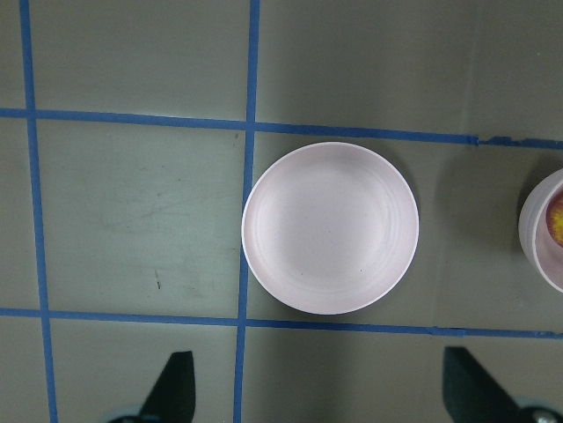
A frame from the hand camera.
(1) Where does the bowl at (x=544, y=253) sit, left or right, with respect to the gripper?
Solution: right
(2) Sideways, where's the pink plate at (x=331, y=213) compared to the fingertips (mm)? Count right as positive.
Solution: +42
(3) How far forward along the tool axis does the bowl at (x=544, y=253) sit relative to the gripper's fingertips (mm)?
Solution: 314
(4) what depth is the pink plate at (x=331, y=213) at
(Unit: mm)
Solution: 473
